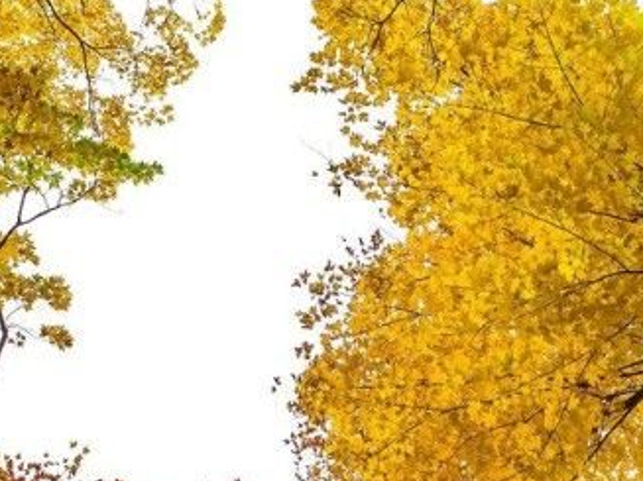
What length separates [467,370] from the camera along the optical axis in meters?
6.45

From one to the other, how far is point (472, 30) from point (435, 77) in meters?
0.40

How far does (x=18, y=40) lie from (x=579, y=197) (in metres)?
8.18

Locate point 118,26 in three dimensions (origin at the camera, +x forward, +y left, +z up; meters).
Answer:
(11.66, 2.34, 2.47)

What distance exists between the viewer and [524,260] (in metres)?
5.84

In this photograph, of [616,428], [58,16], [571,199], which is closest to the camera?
[571,199]

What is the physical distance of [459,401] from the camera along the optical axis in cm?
660

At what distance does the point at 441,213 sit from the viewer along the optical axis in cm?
870

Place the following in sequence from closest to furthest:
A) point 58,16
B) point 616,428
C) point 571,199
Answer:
point 571,199 < point 616,428 < point 58,16

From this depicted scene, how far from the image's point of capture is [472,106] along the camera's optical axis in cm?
602

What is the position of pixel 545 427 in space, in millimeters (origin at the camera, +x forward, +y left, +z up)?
(6324, -1326, -1127)

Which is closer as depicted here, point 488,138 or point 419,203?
point 488,138

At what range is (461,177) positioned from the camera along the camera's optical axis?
6.42 meters

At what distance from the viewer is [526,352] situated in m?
6.18

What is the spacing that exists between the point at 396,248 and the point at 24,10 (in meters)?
5.09

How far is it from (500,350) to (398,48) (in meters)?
2.54

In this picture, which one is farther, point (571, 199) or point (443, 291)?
point (443, 291)

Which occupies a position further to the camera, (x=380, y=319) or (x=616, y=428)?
(x=380, y=319)

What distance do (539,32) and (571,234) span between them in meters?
1.30

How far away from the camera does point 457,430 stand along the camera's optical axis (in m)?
6.65

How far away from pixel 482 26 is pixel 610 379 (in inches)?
97.9

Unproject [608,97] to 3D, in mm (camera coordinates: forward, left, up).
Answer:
(5820, -1527, 769)

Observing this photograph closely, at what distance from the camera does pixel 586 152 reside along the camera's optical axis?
18.3 ft
